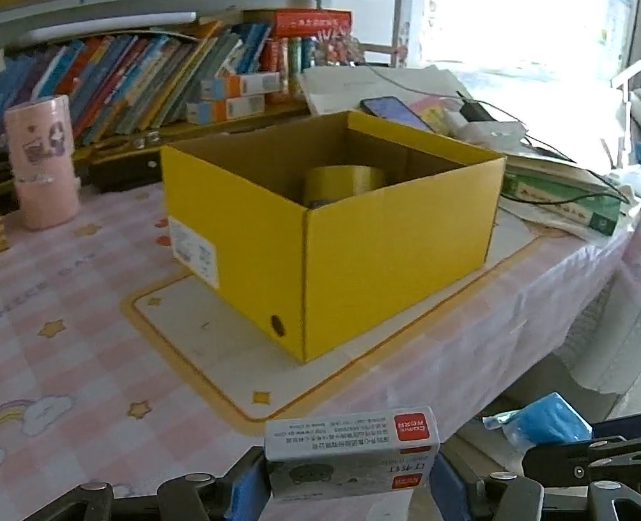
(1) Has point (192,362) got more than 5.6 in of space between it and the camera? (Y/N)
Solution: Y
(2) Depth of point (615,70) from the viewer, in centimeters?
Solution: ~274.5 cm
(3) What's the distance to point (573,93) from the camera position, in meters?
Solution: ~2.043 m
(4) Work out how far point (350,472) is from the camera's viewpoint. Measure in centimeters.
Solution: ~12.9 cm
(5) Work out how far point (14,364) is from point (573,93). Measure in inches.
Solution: ~96.7 in
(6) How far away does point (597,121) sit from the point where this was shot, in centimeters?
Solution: ~209.6 cm
